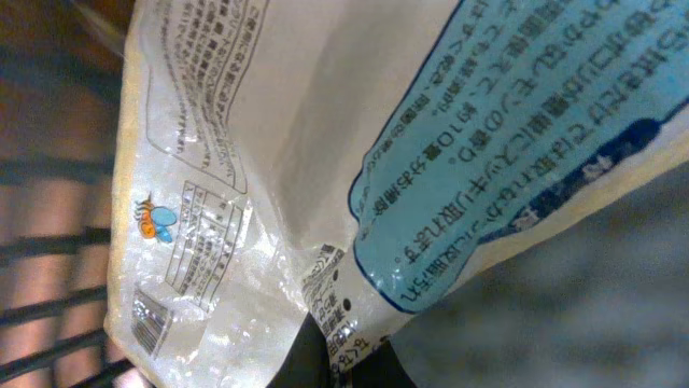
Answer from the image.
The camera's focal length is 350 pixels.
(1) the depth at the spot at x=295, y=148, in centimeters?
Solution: 12.7 centimeters
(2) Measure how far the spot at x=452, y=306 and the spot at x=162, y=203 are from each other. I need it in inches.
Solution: 4.8 inches
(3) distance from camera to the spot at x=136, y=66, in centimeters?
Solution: 12.1 centimeters
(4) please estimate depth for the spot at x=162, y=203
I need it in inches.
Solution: 5.4 inches
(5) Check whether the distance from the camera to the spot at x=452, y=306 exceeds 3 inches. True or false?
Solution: true
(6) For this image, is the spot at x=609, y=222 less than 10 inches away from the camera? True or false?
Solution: true
